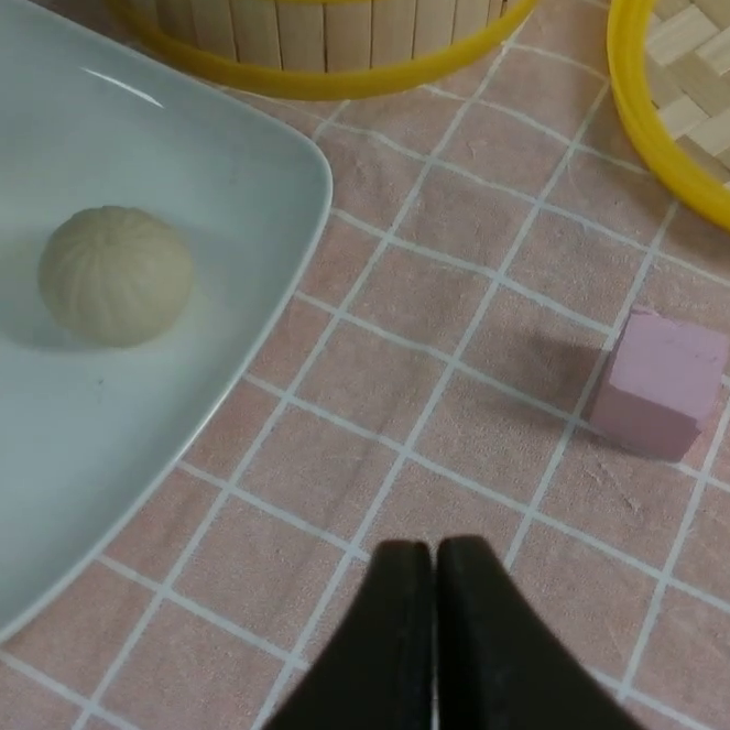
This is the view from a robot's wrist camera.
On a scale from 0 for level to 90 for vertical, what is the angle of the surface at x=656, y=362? 0 deg
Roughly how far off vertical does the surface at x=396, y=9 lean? 2 deg
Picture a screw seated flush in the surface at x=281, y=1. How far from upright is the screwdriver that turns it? 88 deg
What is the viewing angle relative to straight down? 28 deg
